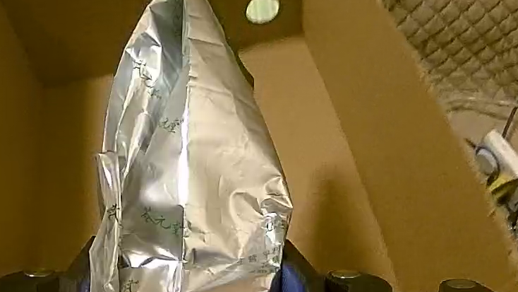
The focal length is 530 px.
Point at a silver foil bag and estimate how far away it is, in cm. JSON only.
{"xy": [185, 249], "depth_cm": 12.2}
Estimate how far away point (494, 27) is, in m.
0.642
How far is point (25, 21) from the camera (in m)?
0.350
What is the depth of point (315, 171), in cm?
32.5
